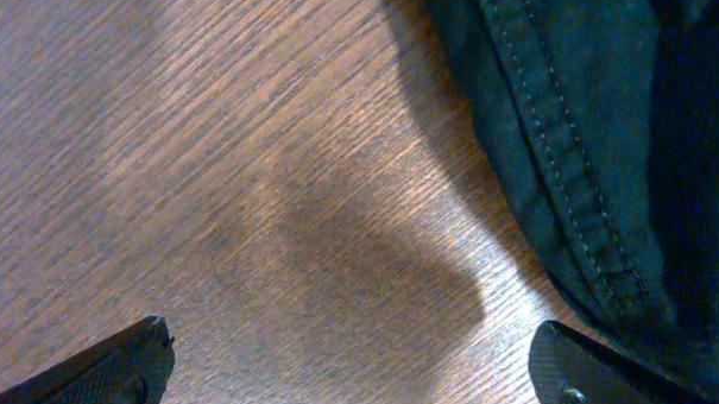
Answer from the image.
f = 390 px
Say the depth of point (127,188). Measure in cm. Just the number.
12.0
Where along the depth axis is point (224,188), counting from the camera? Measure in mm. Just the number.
119
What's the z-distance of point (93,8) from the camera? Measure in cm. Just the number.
11.8
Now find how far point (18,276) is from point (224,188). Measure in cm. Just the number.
7.6
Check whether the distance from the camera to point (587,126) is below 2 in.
No
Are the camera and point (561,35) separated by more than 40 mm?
Yes
